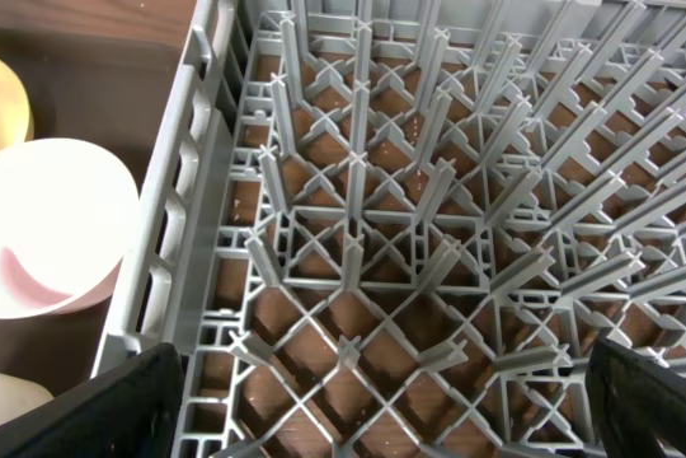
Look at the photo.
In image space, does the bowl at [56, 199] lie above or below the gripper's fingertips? above
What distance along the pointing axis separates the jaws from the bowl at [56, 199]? 0.197 m
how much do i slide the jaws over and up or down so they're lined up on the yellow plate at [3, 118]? left: 0.300 m, then up: 0.014 m
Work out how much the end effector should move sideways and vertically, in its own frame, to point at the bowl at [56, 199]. left: 0.227 m, then down: 0.031 m
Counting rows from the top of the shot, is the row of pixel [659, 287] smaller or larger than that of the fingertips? smaller
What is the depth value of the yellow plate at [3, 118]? 0.327 m
